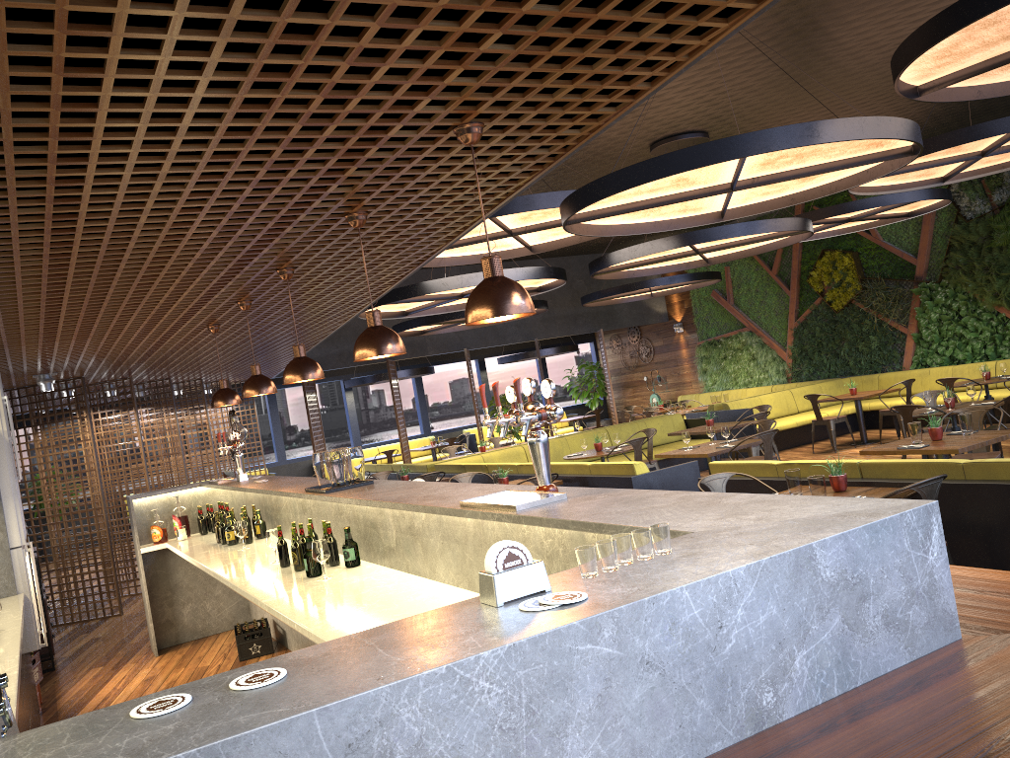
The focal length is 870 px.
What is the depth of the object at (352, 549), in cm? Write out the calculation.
Endpoints: (346, 527), (353, 567)
Real size ≈ 23.1 cm
Size in the image = √((353 - 346)² + (567 - 527)²) = 41 px
Distance = focal length × real size / size in the image = 870 × 23.1 / 41 = 490.2 cm
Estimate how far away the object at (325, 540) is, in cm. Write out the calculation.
Endpoints: (322, 520), (327, 565)
Real size ≈ 26.6 cm
Size in the image = √((327 - 322)² + (565 - 520)²) = 45 px
Distance = focal length × real size / size in the image = 870 × 26.6 / 45 = 514.3 cm
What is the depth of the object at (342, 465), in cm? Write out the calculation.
Endpoints: (337, 448), (343, 482)
Real size ≈ 19.9 cm
Size in the image = √((343 - 337)² + (482 - 448)²) = 35 px
Distance = focal length × real size / size in the image = 870 × 19.9 / 35 = 494.7 cm
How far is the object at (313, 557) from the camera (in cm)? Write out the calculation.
Endpoints: (309, 536), (313, 577)
Real size ≈ 22.7 cm
Size in the image = √((313 - 309)² + (577 - 536)²) = 41 px
Distance = focal length × real size / size in the image = 870 × 22.7 / 41 = 481.7 cm
